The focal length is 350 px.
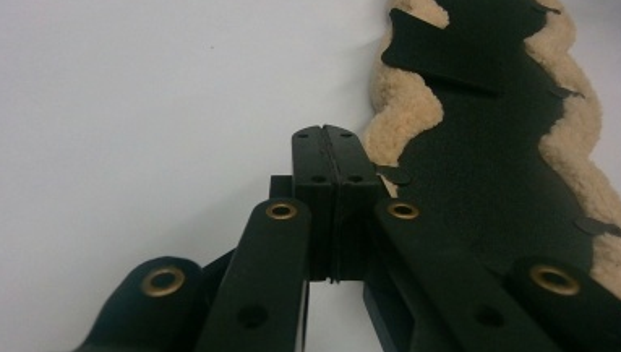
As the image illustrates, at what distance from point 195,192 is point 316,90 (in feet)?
0.319

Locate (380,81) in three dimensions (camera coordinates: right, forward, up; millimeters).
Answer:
(38, 193, 51)

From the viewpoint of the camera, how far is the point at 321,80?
0.220 m

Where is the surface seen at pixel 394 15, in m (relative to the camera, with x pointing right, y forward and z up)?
(0.051, 0.213, 0.097)

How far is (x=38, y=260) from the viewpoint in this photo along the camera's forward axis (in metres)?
0.135

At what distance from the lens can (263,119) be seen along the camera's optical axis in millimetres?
195

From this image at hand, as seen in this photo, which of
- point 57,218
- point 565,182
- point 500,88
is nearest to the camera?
point 57,218

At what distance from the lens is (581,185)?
0.171 m

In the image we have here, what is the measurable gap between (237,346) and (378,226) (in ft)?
0.124

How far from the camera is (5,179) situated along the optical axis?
15.1cm

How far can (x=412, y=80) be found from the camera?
18.9cm

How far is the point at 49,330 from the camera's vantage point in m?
0.124

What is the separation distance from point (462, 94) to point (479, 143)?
33mm

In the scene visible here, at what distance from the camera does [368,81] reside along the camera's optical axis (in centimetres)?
22.7

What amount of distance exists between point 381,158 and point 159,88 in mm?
128

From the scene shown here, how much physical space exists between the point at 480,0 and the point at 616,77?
0.130 m

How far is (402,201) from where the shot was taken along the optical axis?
77 millimetres

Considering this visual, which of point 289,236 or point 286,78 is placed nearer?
point 289,236

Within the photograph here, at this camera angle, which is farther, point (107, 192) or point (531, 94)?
point (531, 94)

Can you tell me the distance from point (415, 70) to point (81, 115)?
177 mm

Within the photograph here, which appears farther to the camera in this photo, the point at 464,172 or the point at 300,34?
the point at 300,34

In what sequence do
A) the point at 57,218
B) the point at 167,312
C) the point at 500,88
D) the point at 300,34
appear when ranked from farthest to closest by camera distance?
the point at 300,34
the point at 500,88
the point at 57,218
the point at 167,312

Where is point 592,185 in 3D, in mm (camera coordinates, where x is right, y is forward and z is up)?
(134, 171, -5)
